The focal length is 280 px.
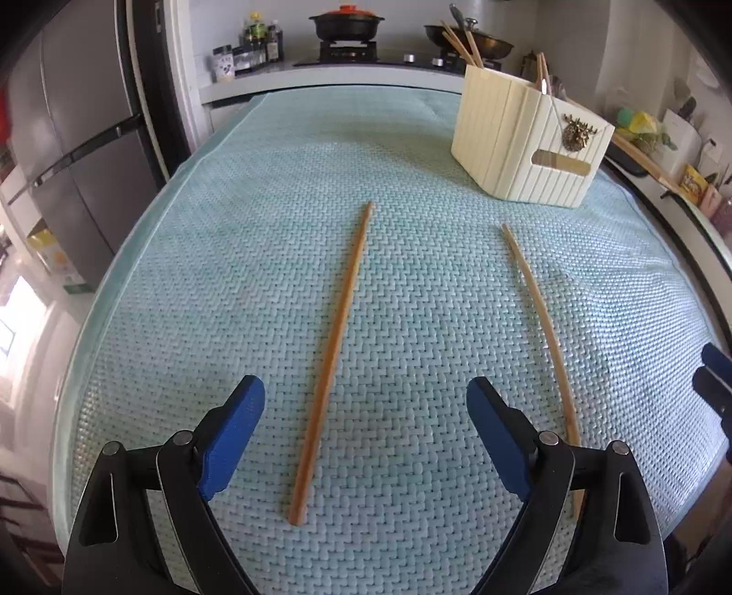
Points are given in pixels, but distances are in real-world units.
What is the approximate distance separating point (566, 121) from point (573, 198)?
11.3 cm

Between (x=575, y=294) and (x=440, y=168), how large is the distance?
0.662ft

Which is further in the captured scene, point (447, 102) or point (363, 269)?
point (447, 102)

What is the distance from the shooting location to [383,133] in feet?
1.127

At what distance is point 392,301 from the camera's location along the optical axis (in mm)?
174

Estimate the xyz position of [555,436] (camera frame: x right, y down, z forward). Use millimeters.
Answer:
(60, 42, 66)

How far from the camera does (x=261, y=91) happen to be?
0.542 metres

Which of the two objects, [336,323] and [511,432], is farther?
[336,323]

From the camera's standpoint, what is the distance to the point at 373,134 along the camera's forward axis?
341 millimetres

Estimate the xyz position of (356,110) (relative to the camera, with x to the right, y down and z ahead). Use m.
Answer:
(-0.012, -0.338, 0.416)

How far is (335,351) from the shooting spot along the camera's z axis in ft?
0.503

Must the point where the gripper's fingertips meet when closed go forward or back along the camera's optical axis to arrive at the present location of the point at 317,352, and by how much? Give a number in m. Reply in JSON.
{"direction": "forward", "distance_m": 0.022}

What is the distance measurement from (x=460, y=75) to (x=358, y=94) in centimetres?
32.8

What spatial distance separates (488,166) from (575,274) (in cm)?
13.5

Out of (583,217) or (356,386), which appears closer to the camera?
(356,386)

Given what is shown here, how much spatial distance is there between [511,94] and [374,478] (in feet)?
0.976

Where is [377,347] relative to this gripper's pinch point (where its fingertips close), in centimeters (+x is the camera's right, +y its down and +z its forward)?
(0.8, -1.0, 2.5)

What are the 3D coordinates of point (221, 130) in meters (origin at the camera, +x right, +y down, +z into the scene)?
(-0.251, -0.303, 0.383)

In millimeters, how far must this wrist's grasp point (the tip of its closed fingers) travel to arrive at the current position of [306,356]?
37

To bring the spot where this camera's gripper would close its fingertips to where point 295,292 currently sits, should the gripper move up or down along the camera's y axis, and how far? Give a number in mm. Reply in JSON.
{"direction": "up", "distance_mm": 41}

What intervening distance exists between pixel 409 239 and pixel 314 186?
0.112 metres

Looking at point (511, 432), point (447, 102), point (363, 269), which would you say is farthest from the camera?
point (447, 102)

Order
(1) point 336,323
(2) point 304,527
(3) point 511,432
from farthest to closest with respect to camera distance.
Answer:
(1) point 336,323, (2) point 304,527, (3) point 511,432

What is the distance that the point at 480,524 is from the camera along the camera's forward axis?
0.096 metres

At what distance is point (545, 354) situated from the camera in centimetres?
15.3

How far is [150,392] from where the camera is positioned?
0.419 feet

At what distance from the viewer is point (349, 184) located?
25.6cm
